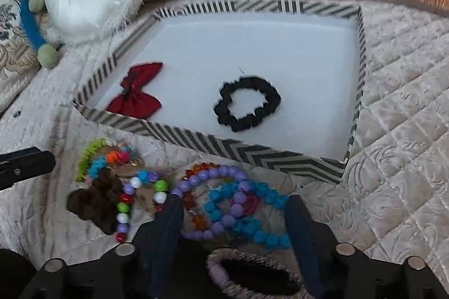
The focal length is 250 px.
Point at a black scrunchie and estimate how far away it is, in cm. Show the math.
Position in the image: (247, 83)
Endpoints: (216, 113), (276, 90)
Size in pixels = sqrt((276 - 216)^2 + (113 - 90)^2) = 64 px
Real size ≈ 6.2 cm
Distance = focal length * real size / size in pixels = 250 * 6.2 / 64 = 24.2 cm
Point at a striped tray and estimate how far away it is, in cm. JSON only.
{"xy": [324, 169], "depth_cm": 16.5}
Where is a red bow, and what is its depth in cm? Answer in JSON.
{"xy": [132, 103], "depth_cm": 27.7}
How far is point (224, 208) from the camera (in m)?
0.186
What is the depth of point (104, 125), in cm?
29.5
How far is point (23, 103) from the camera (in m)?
0.451
